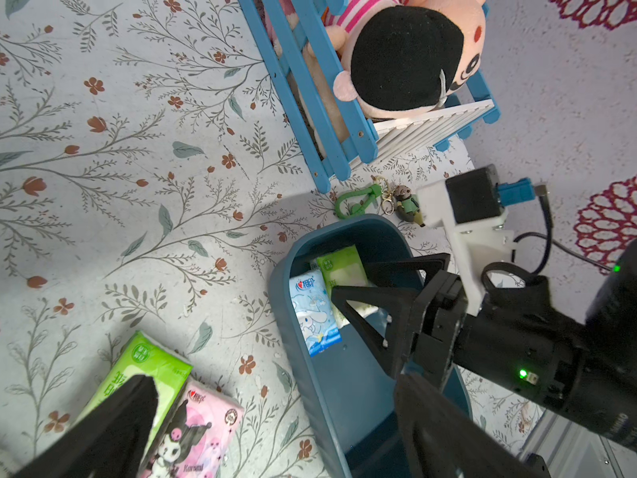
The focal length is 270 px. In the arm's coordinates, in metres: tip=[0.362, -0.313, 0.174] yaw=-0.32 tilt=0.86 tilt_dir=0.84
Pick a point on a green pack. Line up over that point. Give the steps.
Green pack: pixel (145, 359)
Going straight down, the gripper lands at: (202, 349)
Error right in the image ~ -0.045 m
Error up in the image ~ -0.003 m
Image right, in the arm's axes = (cos(yaw), sin(yaw)) = (cos(-0.32), sin(-0.32)) = (0.949, -0.315)
Image up, in the arm's axes = (-sin(yaw), cos(yaw)) = (0.315, 0.949)
Move = error right * image right + error up * image up = -0.045 * (0.949, -0.315) + (-0.003) * (0.315, 0.949) = (-0.044, 0.011) m
Target = tip + move = (0.362, -0.313) + (-0.044, 0.011) = (0.318, -0.302) m
Length of the move = sqrt((-0.044)**2 + 0.011**2) = 0.045 m
Lined up before the move (within 0.02 m)? 0.045 >= 0.02, so no
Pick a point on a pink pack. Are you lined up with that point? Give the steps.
Pink pack: pixel (206, 419)
Going straight down, the gripper lands at: (202, 349)
Error right in the image ~ 0.004 m
Error up in the image ~ -0.046 m
Image right, in the arm's axes = (cos(yaw), sin(yaw)) = (cos(-0.32), sin(-0.32)) = (0.949, -0.315)
Image up, in the arm's axes = (-sin(yaw), cos(yaw)) = (0.315, 0.949)
Move = error right * image right + error up * image up = 0.004 * (0.949, -0.315) + (-0.046) * (0.315, 0.949) = (-0.011, -0.045) m
Target = tip + move = (0.362, -0.313) + (-0.011, -0.045) = (0.351, -0.358) m
Length of the move = sqrt((-0.011)**2 + (-0.045)**2) = 0.046 m
Lined up (within 0.02 m)? 0.046 >= 0.02, so no
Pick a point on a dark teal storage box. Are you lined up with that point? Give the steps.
Dark teal storage box: pixel (344, 385)
Going straight down, the gripper lands at: (202, 349)
Error right in the image ~ 0.156 m
Error up in the image ~ -0.040 m
Image right, in the arm's axes = (cos(yaw), sin(yaw)) = (cos(-0.32), sin(-0.32)) = (0.949, -0.315)
Image up, in the arm's axes = (-sin(yaw), cos(yaw)) = (0.315, 0.949)
Move = error right * image right + error up * image up = 0.156 * (0.949, -0.315) + (-0.040) * (0.315, 0.949) = (0.135, -0.087) m
Target = tip + move = (0.362, -0.313) + (0.135, -0.087) = (0.497, -0.400) m
Length of the move = sqrt(0.135**2 + (-0.087)**2) = 0.161 m
Lined up (within 0.02 m)? 0.161 >= 0.02, so no
